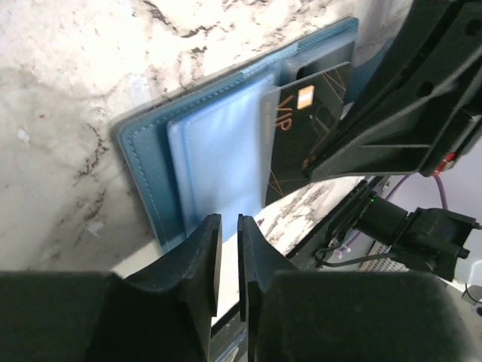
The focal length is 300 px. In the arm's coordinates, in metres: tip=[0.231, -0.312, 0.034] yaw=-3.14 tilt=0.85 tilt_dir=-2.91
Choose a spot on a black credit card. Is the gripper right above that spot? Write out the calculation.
Black credit card: at (301, 121)
Going straight down, the gripper lands at: (217, 213)
Error right in the image ≈ 0.056 m
Error up in the image ≈ 0.035 m
Image right, in the arm's axes = (cos(yaw), sin(yaw)) = (cos(-3.14), sin(-3.14)) = (-1.000, -0.002)
Image up, in the arm's axes = (-sin(yaw), cos(yaw)) = (0.002, -1.000)
Move = error right × image right + error up × image up = 0.056 × (-1.000, -0.002) + 0.035 × (0.002, -1.000) = (-0.056, -0.035) m
Target = tip + move = (0.231, -0.312) + (-0.056, -0.035) = (0.175, -0.347) m
Length of the move = √((-0.056)² + (-0.035)²) = 0.066 m
Lined up (within 0.02 m)? 0.066 ≥ 0.02, so no
